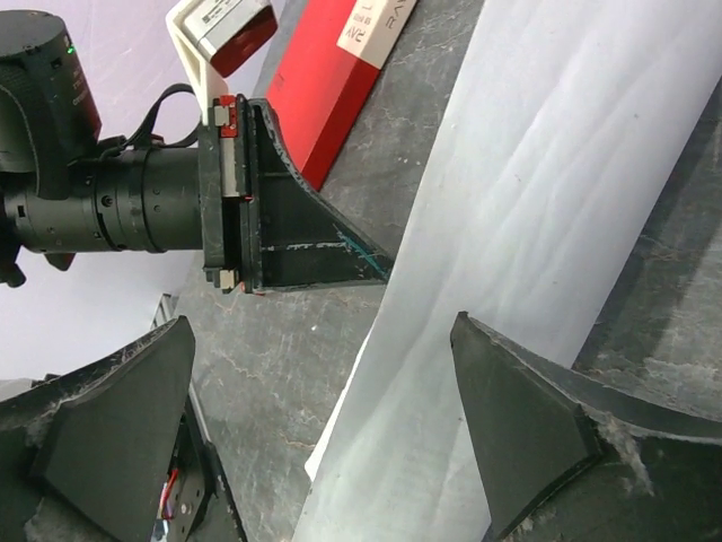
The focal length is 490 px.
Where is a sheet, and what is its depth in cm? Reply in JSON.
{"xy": [590, 73], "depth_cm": 14.1}
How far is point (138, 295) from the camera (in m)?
0.76
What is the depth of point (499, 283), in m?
0.15
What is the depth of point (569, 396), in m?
0.08
